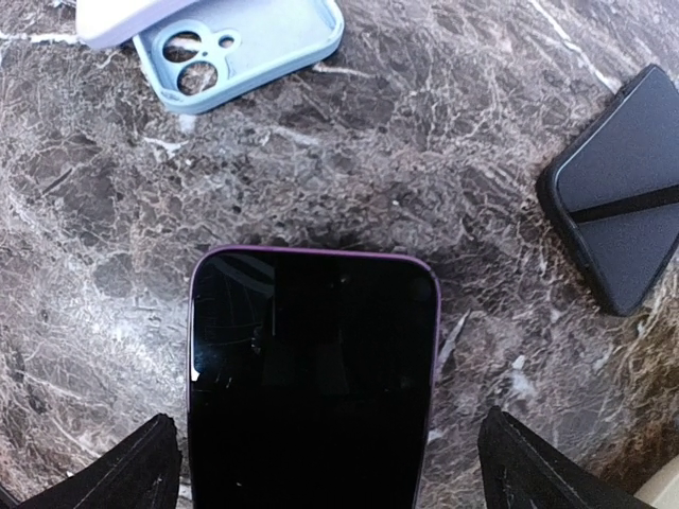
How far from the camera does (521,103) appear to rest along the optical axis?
13.3 centimetres

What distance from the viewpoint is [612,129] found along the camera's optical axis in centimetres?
12.2

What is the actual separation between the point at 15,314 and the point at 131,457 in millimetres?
94

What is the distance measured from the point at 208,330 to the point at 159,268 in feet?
0.12

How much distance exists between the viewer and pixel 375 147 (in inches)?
4.94

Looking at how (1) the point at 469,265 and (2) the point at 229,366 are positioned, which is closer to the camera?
(2) the point at 229,366

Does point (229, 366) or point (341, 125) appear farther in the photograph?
point (341, 125)

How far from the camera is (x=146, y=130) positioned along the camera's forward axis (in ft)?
0.39

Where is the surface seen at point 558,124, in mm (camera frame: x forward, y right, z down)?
(134, 103, -59)

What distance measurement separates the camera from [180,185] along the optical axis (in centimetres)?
11.9

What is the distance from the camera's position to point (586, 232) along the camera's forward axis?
0.389ft

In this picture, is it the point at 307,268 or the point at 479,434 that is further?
the point at 479,434

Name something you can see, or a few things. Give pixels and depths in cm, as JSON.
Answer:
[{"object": "pale blue case", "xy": [277, 36], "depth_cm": 12.2}]

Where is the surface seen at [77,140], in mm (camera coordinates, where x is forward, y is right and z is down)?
(118, -102, -46)

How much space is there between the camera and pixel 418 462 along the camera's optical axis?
95mm

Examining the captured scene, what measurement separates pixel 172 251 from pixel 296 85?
0.07m

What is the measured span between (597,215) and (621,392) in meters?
0.09

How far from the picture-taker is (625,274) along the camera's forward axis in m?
0.12
